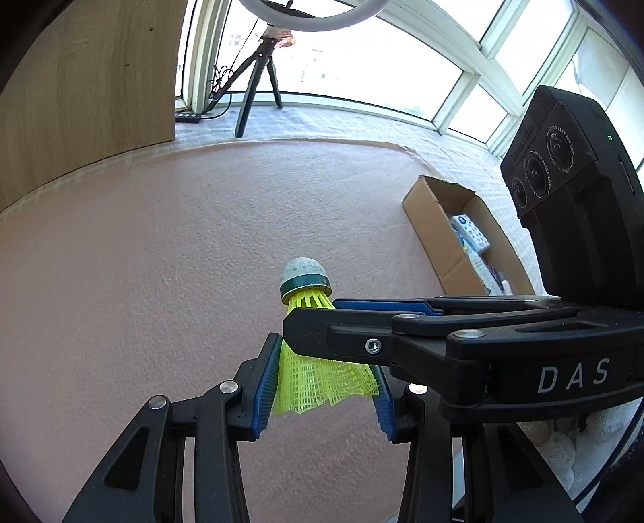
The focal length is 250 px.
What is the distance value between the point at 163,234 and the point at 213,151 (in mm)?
174

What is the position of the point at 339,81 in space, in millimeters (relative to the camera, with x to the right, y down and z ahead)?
(44, -532, 529)

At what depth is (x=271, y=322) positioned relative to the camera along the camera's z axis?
0.717 feet

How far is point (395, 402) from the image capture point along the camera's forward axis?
72 millimetres

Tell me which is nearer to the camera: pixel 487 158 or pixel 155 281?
pixel 155 281

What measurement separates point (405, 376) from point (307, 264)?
0.074 meters

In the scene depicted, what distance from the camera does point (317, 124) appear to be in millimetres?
479

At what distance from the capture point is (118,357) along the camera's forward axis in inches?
5.94

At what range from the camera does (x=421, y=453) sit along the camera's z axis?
1.87 inches

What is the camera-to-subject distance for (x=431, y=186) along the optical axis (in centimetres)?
36.6

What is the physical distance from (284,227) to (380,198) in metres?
0.182

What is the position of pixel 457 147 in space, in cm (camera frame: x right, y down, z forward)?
(55.3, -52.8, 81.8)

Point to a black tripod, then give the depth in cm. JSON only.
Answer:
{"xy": [251, 90], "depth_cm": 32.6}

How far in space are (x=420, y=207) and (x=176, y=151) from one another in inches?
15.11

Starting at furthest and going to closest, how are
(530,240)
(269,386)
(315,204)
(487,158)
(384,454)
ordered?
(487,158), (530,240), (315,204), (384,454), (269,386)

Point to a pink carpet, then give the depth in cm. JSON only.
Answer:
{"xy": [161, 241], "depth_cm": 22.2}

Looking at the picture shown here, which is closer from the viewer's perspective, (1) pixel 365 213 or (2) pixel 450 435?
(2) pixel 450 435

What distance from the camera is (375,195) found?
1.243 ft

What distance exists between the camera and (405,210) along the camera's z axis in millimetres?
378
